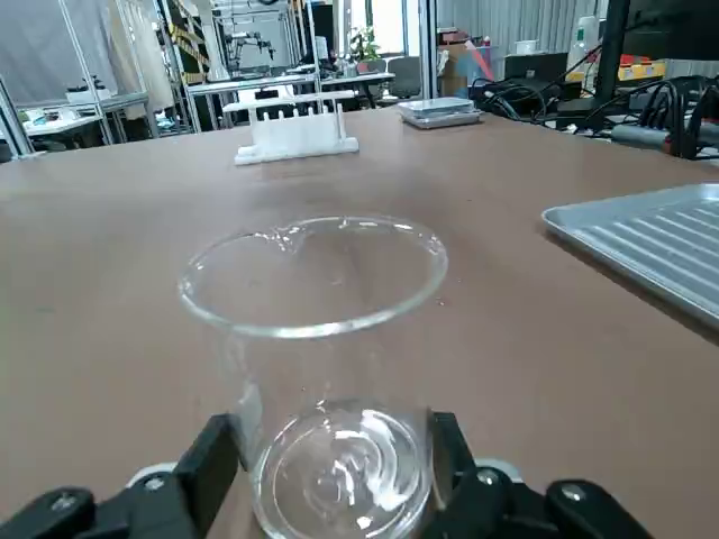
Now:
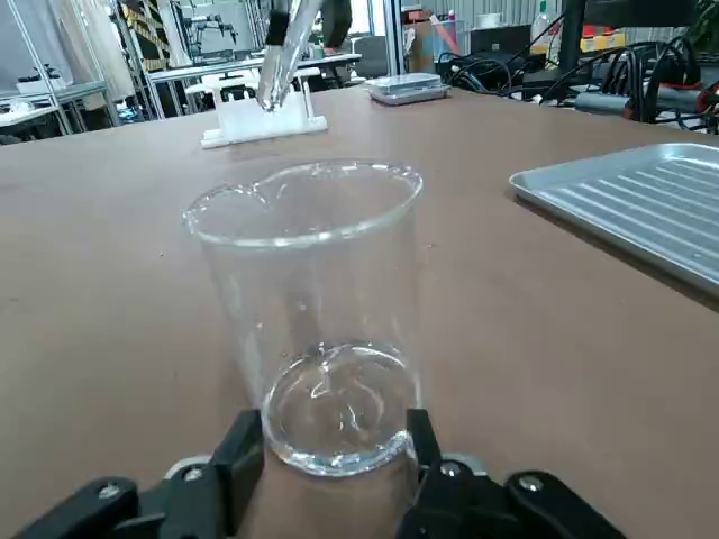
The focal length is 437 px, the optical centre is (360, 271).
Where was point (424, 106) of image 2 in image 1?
[456, 130]
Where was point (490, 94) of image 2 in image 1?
[523, 122]
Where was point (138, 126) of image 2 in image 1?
[175, 139]
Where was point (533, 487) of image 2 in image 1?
on the gripper
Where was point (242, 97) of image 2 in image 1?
[276, 116]
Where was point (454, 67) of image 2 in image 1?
[487, 93]
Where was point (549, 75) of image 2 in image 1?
[585, 105]
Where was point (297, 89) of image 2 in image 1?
[330, 110]
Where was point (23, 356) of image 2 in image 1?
[53, 370]
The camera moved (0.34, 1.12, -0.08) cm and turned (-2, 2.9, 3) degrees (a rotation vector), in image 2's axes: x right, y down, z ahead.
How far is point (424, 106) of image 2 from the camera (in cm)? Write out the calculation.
Same point in image 1: (456, 130)
Lens distortion: small
Corrected for the turn = (456, 130) rotated by (2, -2.9, -3) degrees = (426, 110)
Parallax in y = 110 - 106 = 4 px, too small to triangulate
Depth: about 86.6 cm
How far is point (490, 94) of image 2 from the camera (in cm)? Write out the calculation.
Same point in image 1: (523, 122)
Lens distortion: small
Corrected for the turn = (523, 122) rotated by (2, -2.9, -3) degrees = (492, 100)
Parallax in y = 100 - 94 = 6 px, too small to triangulate
Depth: about 89.0 cm
